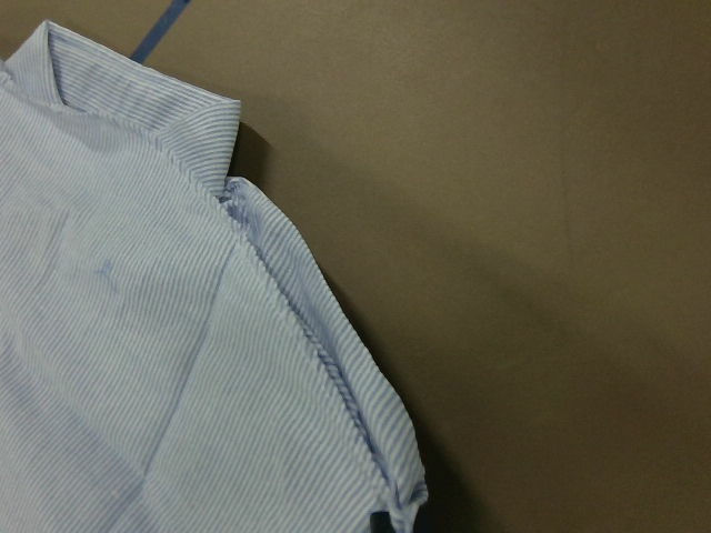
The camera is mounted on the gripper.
> Give the depth of pixel (92,222) relative to the camera. Roughly is fine.
about 25 centimetres
> quick q: pixel (481,138) under 48 centimetres from the cam? Return a boolean.
true
> Give the depth of pixel (143,254) relative to the camera. Roughly is fine.
about 23 centimetres
